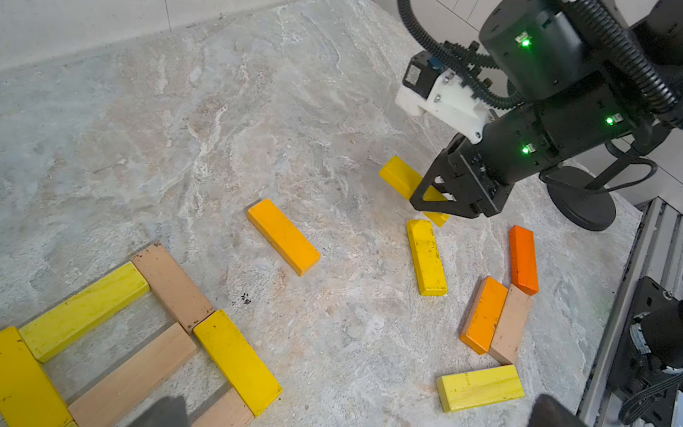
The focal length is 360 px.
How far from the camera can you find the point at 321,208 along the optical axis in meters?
0.434

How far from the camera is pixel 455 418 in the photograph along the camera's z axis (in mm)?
346

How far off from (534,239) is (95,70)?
2.039 ft

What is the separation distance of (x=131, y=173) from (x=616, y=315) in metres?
0.619

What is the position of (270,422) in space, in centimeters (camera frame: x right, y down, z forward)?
(-5.9, 16.3, 30.8)

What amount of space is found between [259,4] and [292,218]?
43.6 centimetres

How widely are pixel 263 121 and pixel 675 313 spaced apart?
1.786 ft

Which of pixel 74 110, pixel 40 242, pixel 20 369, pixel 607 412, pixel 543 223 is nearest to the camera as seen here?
pixel 20 369

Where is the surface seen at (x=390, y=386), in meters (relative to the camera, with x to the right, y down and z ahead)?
(0.048, 0.155, 0.346)

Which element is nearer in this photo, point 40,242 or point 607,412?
point 40,242

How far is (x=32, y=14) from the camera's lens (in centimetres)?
42.8

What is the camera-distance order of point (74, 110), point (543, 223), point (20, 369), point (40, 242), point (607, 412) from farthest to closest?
point (543, 223) → point (74, 110) → point (607, 412) → point (40, 242) → point (20, 369)

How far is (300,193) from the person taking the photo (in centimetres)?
43.8

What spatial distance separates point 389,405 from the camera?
1.106 ft

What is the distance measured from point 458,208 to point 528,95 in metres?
0.115

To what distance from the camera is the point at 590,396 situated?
0.394 m

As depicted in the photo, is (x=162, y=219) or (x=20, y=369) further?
(x=162, y=219)

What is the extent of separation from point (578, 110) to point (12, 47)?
1.961ft

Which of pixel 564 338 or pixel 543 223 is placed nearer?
pixel 564 338

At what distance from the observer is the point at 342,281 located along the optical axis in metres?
0.390

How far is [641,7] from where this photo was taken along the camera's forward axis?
53.2 centimetres

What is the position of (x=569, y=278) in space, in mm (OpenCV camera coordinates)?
(313, 83, 478)

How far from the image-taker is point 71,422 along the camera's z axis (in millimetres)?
272
